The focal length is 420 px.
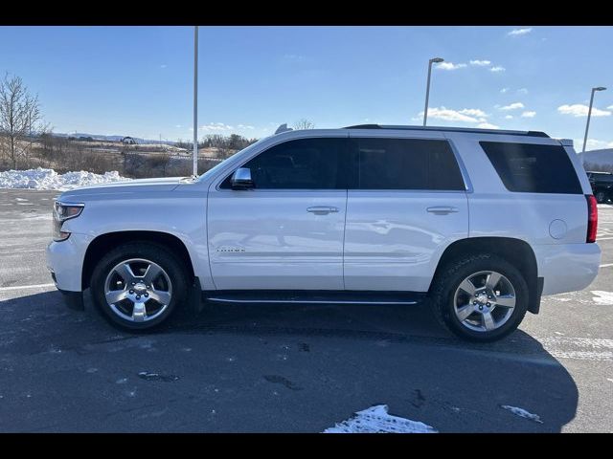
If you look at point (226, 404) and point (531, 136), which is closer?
point (226, 404)

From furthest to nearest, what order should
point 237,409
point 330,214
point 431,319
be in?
1. point 431,319
2. point 330,214
3. point 237,409

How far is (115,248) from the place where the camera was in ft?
13.0

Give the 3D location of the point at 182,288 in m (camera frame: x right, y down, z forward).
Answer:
(-1.17, 0.56, 3.95)

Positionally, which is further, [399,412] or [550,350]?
[550,350]

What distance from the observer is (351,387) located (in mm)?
3176

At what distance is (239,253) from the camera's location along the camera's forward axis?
388 centimetres

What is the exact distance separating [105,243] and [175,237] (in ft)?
2.21

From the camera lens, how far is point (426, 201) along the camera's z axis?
3.88m

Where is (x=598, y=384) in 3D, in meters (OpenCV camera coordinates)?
(2.35, 1.26, 3.37)

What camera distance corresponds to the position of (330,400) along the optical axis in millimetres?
3002

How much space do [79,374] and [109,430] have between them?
2.77 ft

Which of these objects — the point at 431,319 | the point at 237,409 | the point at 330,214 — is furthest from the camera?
the point at 431,319

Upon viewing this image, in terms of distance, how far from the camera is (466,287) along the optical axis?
13.1ft

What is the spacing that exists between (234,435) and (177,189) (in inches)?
88.4

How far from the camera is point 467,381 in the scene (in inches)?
132

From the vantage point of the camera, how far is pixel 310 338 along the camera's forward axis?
4.02 meters

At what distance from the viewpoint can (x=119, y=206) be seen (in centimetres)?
382

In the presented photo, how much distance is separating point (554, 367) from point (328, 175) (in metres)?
2.62

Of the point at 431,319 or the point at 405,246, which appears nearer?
the point at 405,246

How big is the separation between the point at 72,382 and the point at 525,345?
4004mm

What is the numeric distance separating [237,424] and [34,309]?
3.09 m

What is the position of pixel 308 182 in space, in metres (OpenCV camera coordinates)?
(0.02, -0.45, 3.95)
